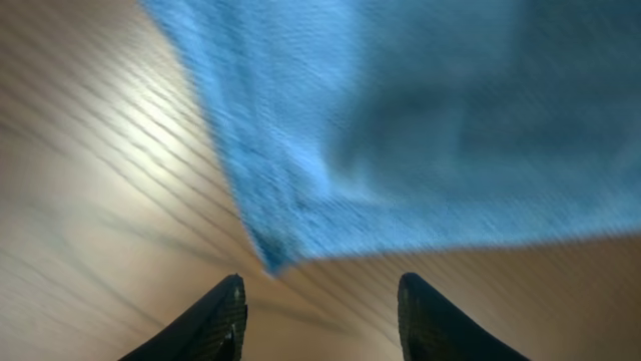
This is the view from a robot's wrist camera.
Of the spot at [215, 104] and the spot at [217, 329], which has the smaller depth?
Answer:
spot at [217, 329]
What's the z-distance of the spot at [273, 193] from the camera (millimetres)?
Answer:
150
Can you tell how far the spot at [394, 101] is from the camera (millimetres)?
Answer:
131
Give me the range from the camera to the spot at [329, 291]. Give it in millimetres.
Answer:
186
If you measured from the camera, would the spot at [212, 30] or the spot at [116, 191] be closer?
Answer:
spot at [212, 30]
